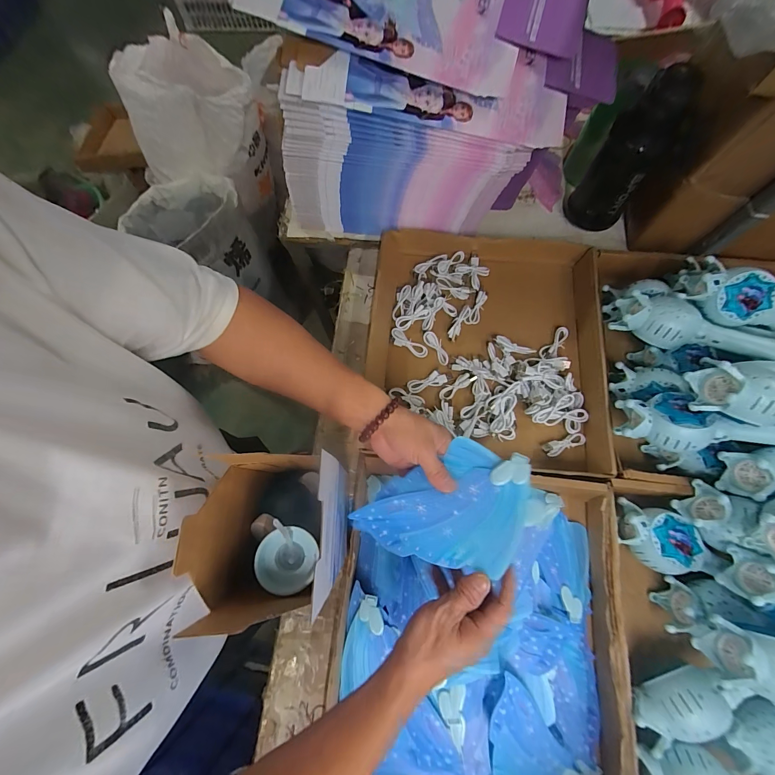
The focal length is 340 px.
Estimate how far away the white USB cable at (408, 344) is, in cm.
58.3
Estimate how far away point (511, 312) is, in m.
0.541
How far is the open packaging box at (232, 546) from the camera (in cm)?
29.5
